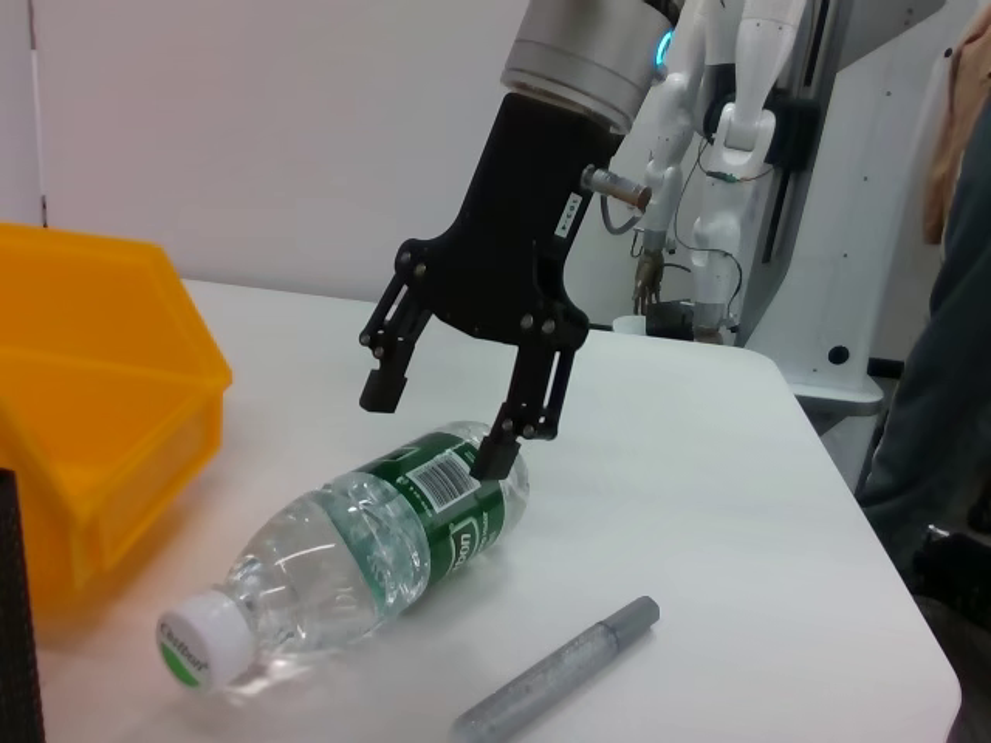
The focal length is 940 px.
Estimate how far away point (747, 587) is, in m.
0.444
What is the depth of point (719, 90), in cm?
192.7
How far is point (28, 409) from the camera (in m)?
0.461
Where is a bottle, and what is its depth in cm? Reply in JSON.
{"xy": [356, 548], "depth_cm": 34.8}
